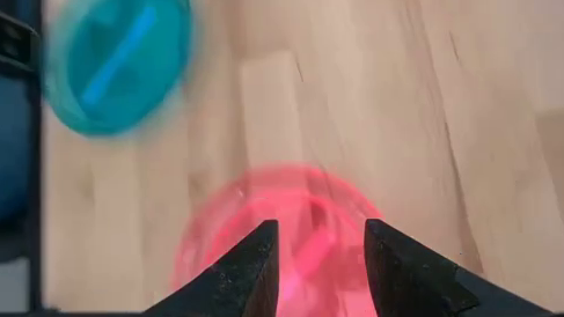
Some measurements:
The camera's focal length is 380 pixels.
Q1. Looking at this photo, what's the depth of point column 193, row 153? Give it in cm. A rough figure will do. Don't use digits.
A1. twenty-eight centimetres

Q2. Range to point column 331, row 132? Give it in cm. A rough figure will do. Don't use digits.
A2. twenty-five centimetres

Q3. Need the camera-distance difference: point column 99, row 12 minus point column 439, row 215. Give it in cm. A rough figure will do. Don't use digits.
A3. thirteen centimetres

Q4. Is point column 99, row 72 located more distant from the camera compared to point column 312, row 80?
A4. yep

